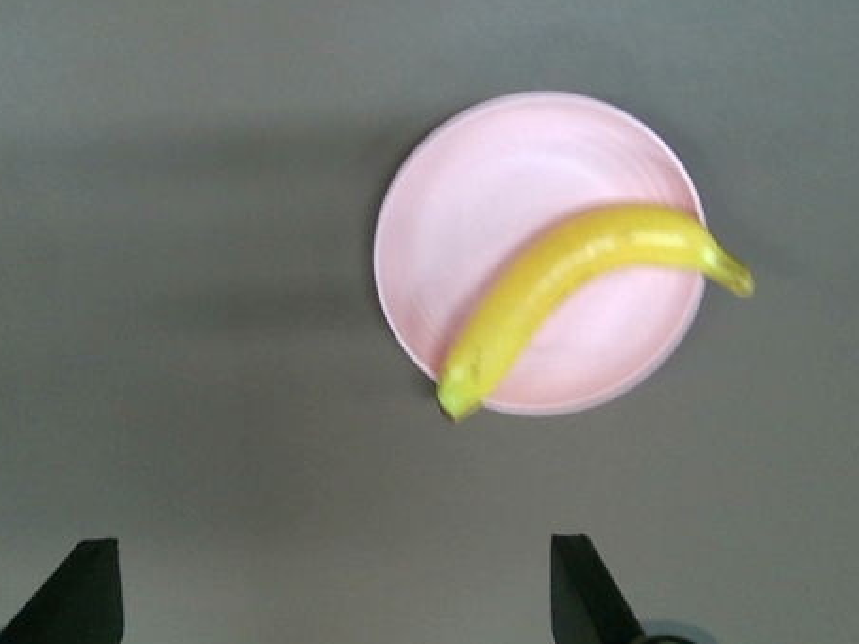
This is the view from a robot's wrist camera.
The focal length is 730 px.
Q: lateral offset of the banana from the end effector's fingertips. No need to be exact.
Something like 142 mm right.
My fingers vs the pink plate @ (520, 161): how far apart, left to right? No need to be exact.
Close to 96 mm right.
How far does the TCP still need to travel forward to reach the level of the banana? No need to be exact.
Around 255 mm forward.
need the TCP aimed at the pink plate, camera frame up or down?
Up, in its own frame.
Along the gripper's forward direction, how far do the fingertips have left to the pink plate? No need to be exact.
Something like 291 mm.
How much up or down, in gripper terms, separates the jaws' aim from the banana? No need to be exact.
Move 56 mm up.
